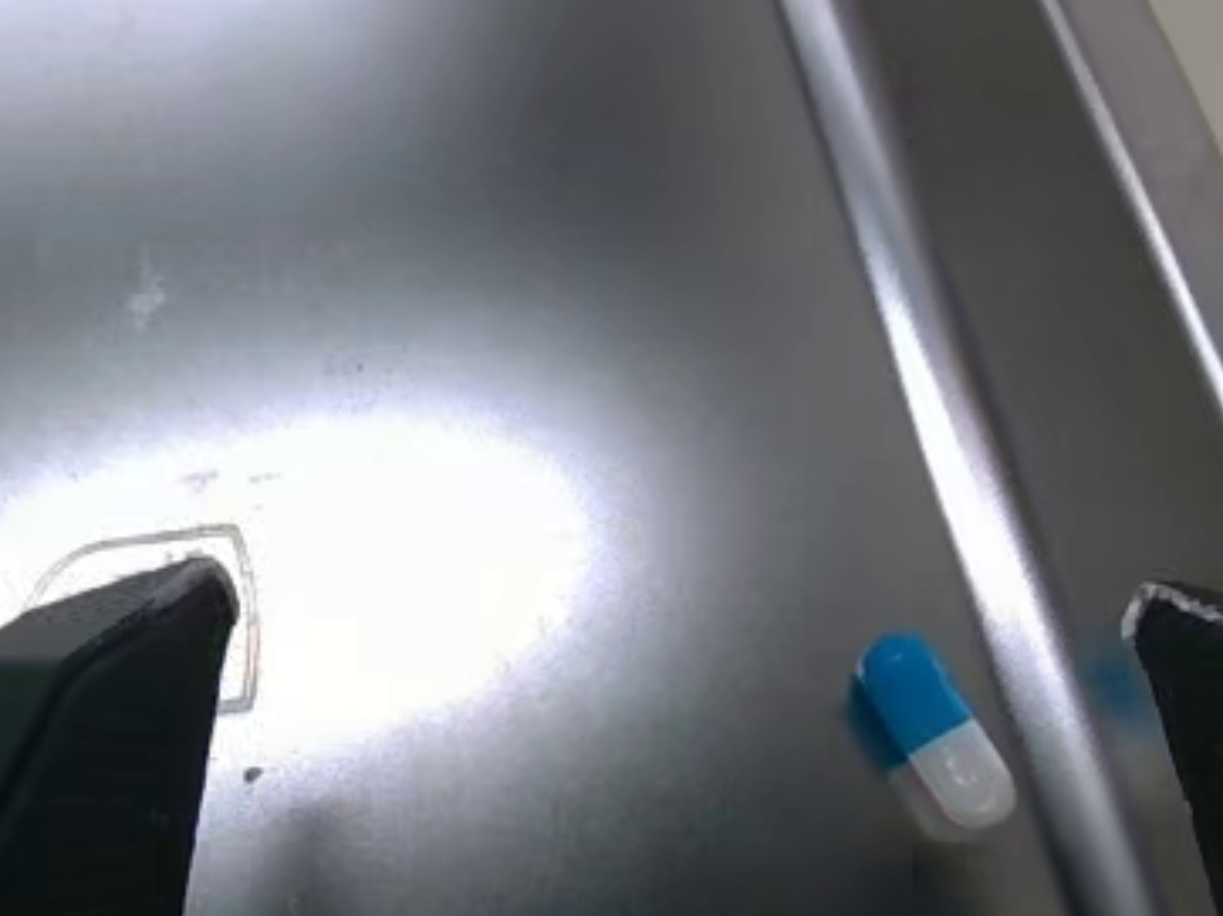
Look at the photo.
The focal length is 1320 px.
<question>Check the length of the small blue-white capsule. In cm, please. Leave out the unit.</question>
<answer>2.0</answer>
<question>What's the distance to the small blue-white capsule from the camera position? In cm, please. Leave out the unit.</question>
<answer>12.3</answer>
